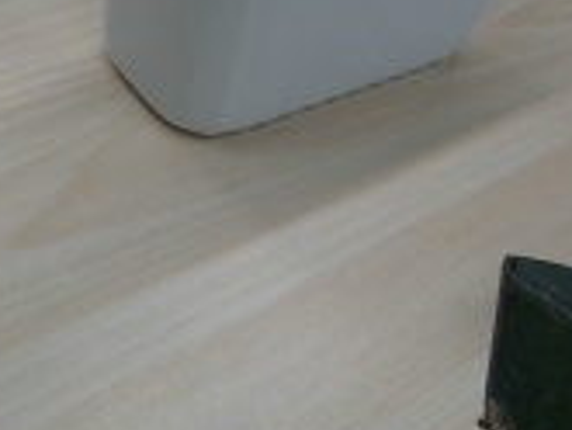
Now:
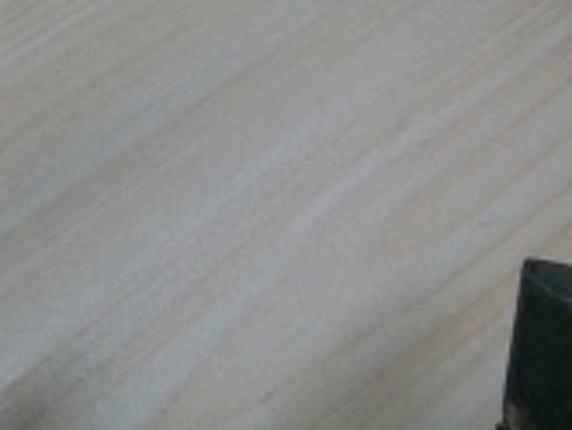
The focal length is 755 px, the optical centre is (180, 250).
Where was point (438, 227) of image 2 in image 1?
out of view
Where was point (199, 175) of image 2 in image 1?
out of view
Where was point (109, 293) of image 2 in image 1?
out of view
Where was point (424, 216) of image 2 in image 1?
out of view
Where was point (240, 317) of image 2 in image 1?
out of view
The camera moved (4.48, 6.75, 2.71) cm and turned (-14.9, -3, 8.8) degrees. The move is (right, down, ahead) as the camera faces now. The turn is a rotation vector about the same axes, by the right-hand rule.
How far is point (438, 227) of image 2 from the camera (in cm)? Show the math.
In image 1: out of view, so can't triangulate
Depth by eye ≈ 13.2 cm
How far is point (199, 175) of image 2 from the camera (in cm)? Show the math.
In image 1: out of view, so can't triangulate
Depth by eye ≈ 13.6 cm
